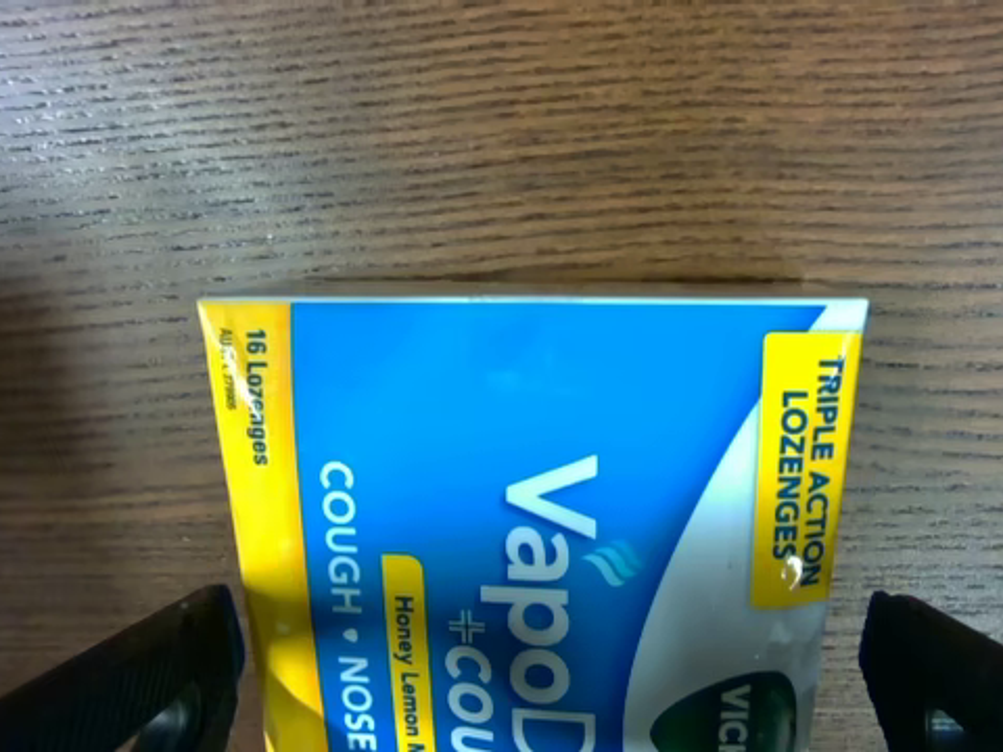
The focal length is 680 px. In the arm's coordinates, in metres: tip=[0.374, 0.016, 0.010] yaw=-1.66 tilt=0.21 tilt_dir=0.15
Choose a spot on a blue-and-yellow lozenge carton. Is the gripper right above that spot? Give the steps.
Blue-and-yellow lozenge carton: at (531, 521)
Spot straight below the gripper: (567, 622)
Gap right in the image ≈ -0.004 m
Gap up in the image ≈ 0.019 m
Image right, in the arm's axes = (cos(yaw), sin(yaw)) = (cos(-1.66), sin(-1.66)) = (-0.089, -0.996)
Image up, in the arm's axes = (-sin(yaw), cos(yaw)) = (0.996, -0.089)
Move = gap right * image right + gap up * image up = -0.004 * (-0.089, -0.996) + 0.019 * (0.996, -0.089) = (0.019, 0.002) m
Goal = tip + move = (0.374, 0.016) + (0.019, 0.002) = (0.393, 0.018) m
Distance to move = sqrt(0.019^2 + 0.002^2) = 0.019 m
Lined up (within 0.02 m)? 0.019 < 0.02, so yes
